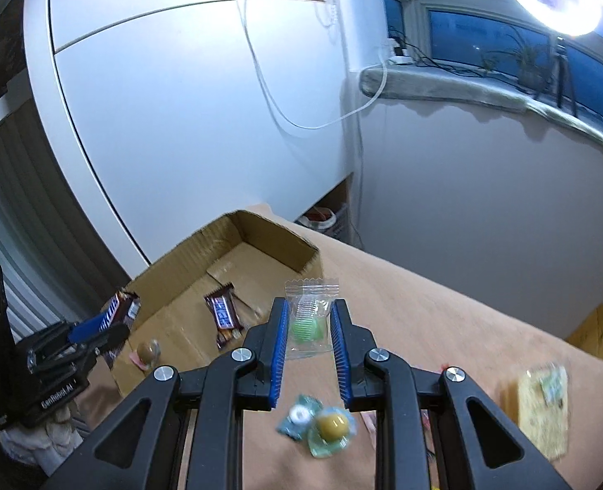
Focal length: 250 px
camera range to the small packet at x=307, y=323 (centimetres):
11
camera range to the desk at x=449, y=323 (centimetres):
24
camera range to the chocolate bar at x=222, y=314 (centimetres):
27
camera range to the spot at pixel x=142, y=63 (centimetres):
23
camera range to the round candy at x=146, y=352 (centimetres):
25
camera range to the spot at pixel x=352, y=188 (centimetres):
82
